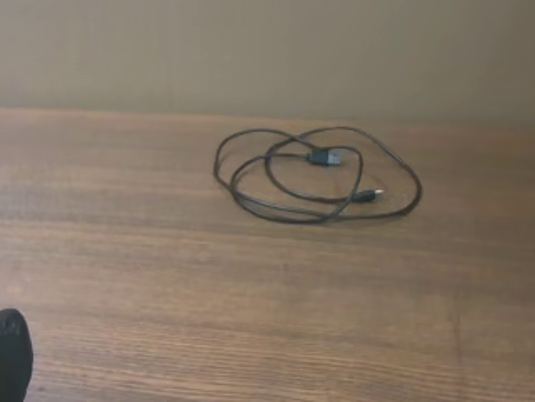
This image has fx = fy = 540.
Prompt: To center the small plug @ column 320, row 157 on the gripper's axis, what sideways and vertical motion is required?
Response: 2.3 centimeters to the right, 17.0 centimeters down.

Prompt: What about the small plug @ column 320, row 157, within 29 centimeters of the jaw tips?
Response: No.

